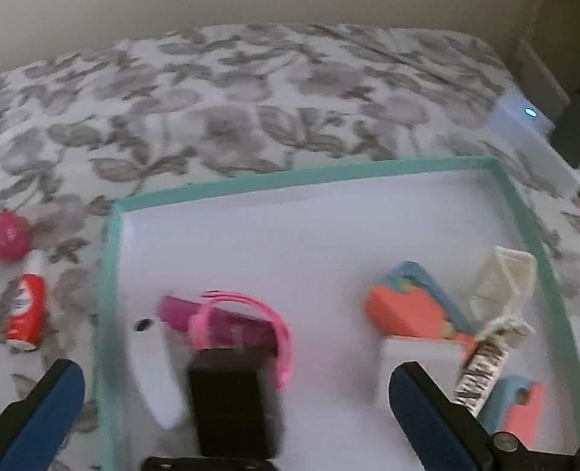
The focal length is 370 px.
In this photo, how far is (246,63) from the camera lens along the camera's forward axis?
34.9 cm

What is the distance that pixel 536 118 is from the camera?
28.5 cm

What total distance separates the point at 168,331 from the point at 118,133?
0.200 metres

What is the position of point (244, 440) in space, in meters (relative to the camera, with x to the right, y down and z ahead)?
(-0.018, 0.095, 0.152)

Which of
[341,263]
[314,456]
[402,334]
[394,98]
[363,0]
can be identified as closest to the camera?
[314,456]

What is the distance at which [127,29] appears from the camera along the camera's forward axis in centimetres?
40.8

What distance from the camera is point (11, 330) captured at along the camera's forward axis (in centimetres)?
18.8

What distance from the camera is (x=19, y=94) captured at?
1.150ft

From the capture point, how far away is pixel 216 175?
274 mm

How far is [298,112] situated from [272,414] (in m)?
0.231

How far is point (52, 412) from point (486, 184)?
11.90 inches

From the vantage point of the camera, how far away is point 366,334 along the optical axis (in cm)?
21.2

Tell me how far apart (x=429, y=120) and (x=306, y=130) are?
0.117m

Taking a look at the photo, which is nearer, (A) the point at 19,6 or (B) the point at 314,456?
(B) the point at 314,456

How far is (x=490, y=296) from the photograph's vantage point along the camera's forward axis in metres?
0.193

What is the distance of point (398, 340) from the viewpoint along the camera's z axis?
0.576 feet

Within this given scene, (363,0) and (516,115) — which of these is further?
(363,0)

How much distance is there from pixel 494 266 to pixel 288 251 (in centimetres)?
12.9

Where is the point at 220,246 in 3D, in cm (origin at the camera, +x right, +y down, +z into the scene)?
(-4.6, 0.7, 23.9)

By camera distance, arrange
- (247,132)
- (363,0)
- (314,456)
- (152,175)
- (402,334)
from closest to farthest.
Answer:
(314,456) → (402,334) → (152,175) → (247,132) → (363,0)

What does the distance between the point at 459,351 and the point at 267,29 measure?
0.389 meters

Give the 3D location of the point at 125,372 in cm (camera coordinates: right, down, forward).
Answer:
(-9.5, 8.1, 19.2)

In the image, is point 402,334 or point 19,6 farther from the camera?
point 19,6
